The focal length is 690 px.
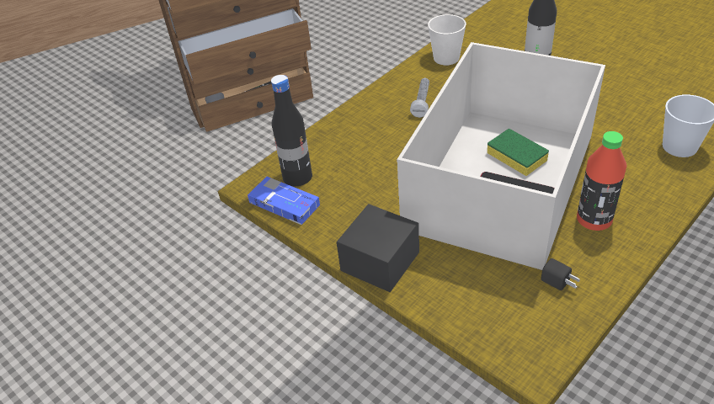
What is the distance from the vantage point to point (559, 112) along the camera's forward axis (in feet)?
4.56

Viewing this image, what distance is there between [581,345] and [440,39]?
79.9cm

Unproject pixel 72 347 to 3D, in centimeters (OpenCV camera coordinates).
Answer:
(-93.0, 47.6, 226.5)

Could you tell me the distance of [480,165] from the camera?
53.64 inches

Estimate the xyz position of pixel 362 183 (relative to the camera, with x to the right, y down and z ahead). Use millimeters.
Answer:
(11, -37, 1357)

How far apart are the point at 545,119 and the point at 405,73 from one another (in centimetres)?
36.3

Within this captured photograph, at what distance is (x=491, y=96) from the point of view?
4.713 feet

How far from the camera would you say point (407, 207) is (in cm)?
120.8

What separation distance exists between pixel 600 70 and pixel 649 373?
1.14m

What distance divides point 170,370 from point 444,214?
4.378 feet

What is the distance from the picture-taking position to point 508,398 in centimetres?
201.1

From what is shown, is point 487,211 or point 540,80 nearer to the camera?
point 487,211

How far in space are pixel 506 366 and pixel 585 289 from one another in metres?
0.20

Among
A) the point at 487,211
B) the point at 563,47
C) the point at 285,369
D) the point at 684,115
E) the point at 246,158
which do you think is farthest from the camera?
the point at 246,158

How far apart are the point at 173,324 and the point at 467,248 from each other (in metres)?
1.39

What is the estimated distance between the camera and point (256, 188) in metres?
1.34

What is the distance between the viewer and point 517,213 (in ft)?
3.62

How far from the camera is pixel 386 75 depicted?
1618mm

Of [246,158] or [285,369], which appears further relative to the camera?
[246,158]

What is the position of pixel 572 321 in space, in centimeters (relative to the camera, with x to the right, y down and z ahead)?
(33.8, 18.8, 108.7)

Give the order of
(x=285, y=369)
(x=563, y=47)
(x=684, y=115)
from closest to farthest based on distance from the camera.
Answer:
(x=684, y=115)
(x=563, y=47)
(x=285, y=369)

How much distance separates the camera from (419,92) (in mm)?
1514

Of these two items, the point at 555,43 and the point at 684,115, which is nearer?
the point at 684,115
